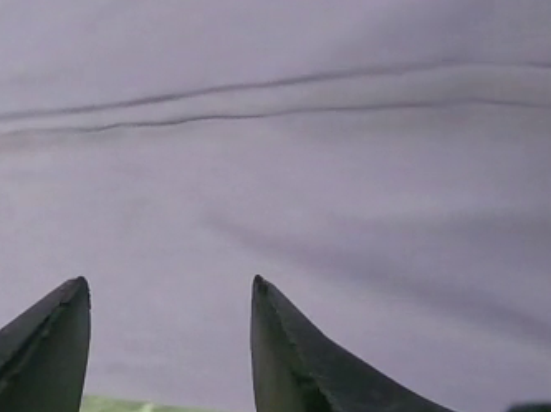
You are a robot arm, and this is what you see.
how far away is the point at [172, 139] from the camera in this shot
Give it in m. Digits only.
0.237
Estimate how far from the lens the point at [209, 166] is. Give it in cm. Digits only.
23.5
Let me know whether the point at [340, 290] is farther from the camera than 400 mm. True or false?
false
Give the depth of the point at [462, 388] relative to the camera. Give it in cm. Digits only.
22.0
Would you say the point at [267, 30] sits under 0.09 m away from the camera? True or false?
false
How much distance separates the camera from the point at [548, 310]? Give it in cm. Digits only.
20.6
